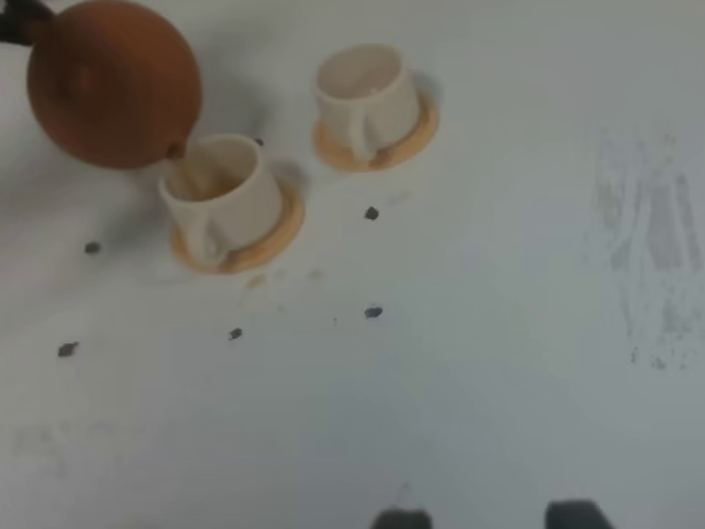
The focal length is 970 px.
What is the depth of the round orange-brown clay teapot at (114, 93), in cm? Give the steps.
Actual size ~ 7.9 cm
Opposite edges: (114, 0), (114, 166)
Size in pixels = 166 - 0 = 166 px
Depth = focal length * actual size / size in pixels = 970 * 7.9 / 166 = 46.2 cm
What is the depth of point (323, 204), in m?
0.55
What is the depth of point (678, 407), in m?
0.42
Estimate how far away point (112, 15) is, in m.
0.46
